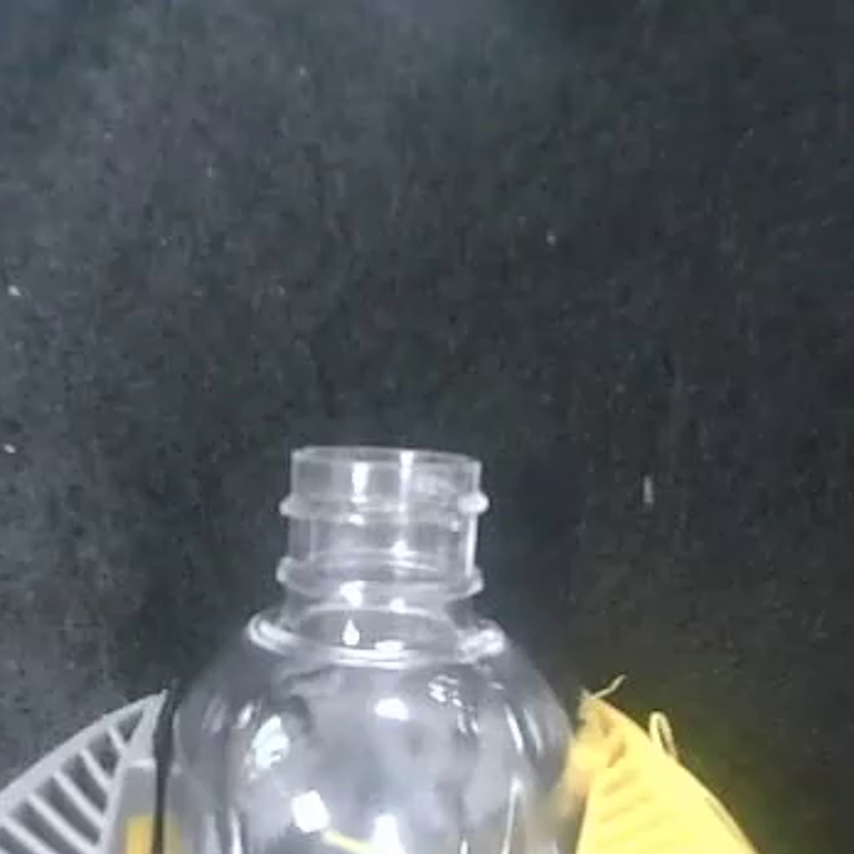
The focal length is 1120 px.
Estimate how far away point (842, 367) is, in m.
0.124
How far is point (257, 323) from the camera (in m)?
0.125
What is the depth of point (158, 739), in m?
0.122
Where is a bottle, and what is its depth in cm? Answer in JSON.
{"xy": [367, 764], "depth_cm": 10.7}
